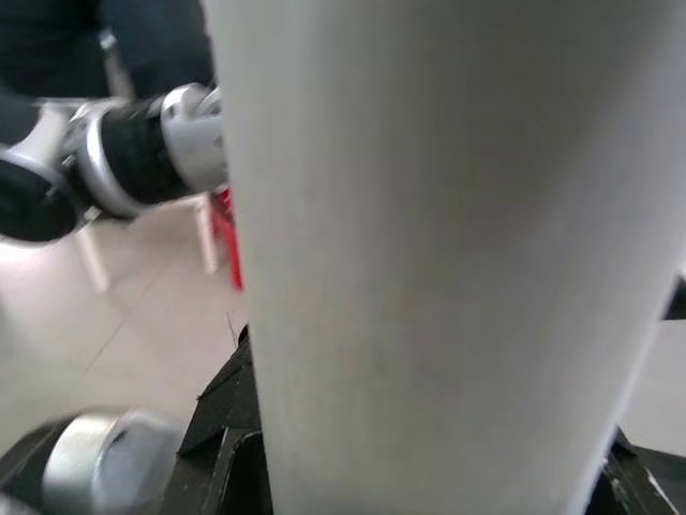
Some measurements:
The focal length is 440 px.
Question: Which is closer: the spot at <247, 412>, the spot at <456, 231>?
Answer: The spot at <456, 231>.

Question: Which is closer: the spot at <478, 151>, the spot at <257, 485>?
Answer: The spot at <478, 151>.

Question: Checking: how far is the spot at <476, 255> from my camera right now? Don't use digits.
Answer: Four centimetres.

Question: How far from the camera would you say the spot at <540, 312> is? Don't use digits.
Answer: Five centimetres.

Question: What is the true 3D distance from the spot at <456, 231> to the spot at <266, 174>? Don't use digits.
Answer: Two centimetres.

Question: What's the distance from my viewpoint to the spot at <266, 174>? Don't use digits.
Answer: Five centimetres.

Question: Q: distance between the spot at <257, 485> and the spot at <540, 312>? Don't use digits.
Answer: Five centimetres.

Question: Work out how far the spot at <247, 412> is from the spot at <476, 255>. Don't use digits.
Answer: Four centimetres.

